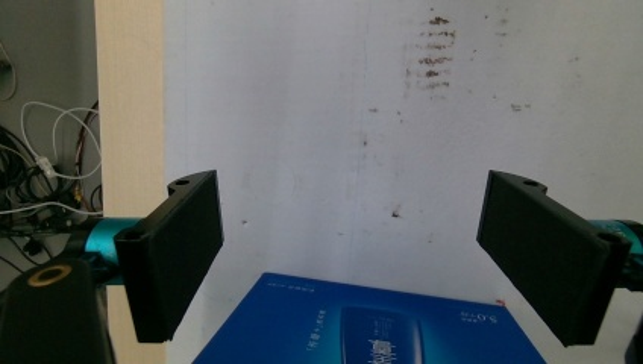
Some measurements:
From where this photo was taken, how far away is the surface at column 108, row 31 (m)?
Close to 0.36 metres.
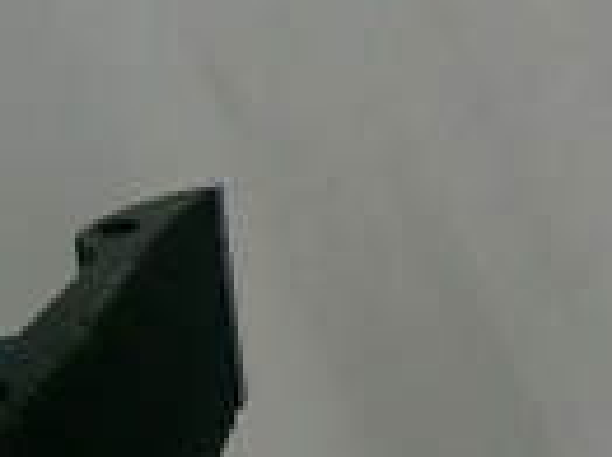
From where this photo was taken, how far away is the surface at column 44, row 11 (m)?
Close to 0.21 metres.
